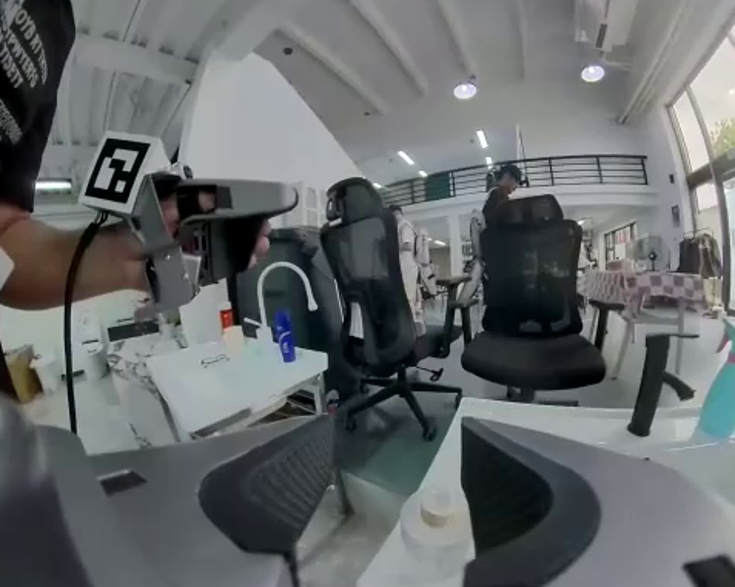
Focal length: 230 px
Query: What is the depth value of the spot at (204,332)? [m]
Result: around 1.20 m
Query: Say the depth of the spot at (307,120). [m]
Result: around 2.83 m
Query: I'd like to know how much farther the spot at (529,181) is than the spot at (321,254) from where the camera is. [m]
Result: around 3.56 m
Query: Hey, which is nearer the camera, the spot at (504,182) or the spot at (362,364)?
Result: the spot at (362,364)
Query: please estimate depth for the spot at (456,254)
[m]
Result: around 5.93 m
